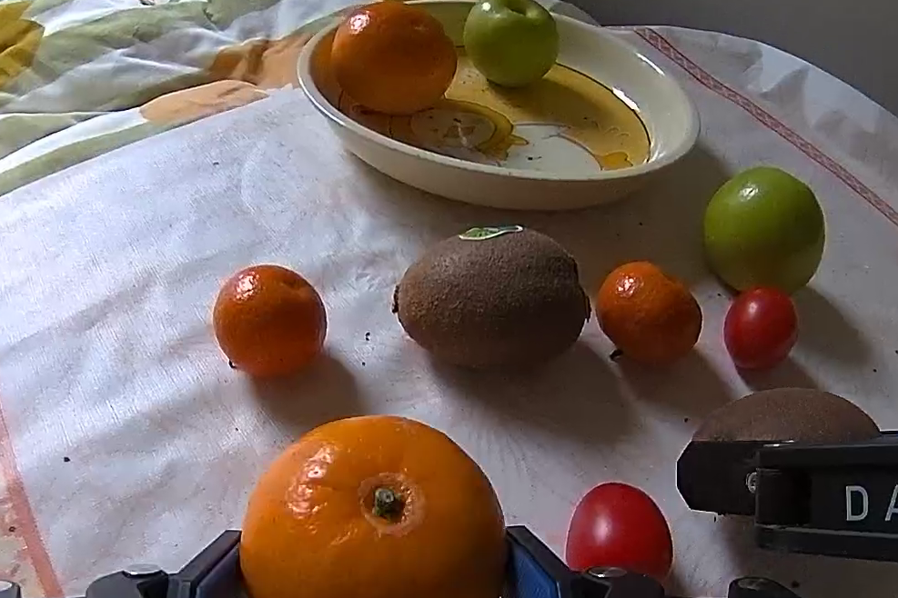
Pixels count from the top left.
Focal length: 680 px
In camera-relative terms, what left/right, up/down and forward/back movement carries the brown kiwi at (485,298) to the position of the green apple at (510,35)? Report lengths in millimetres. right 37 mm, up 158 mm and forward 109 mm
Fingers open to 40 mm. Is the brown kiwi too wide for them? Write 1 for yes and 0 for no. 1
